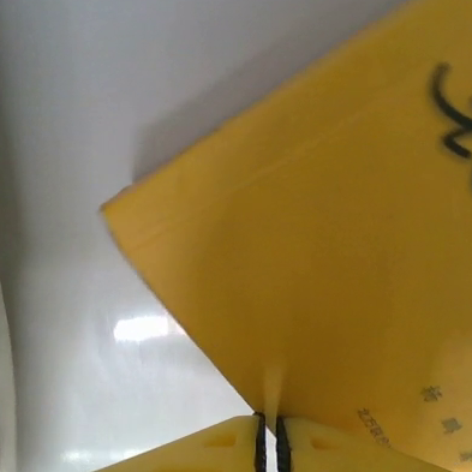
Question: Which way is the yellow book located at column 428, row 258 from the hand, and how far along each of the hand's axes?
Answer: right: 26 millimeters, up: 38 millimeters, forward: 4 millimeters

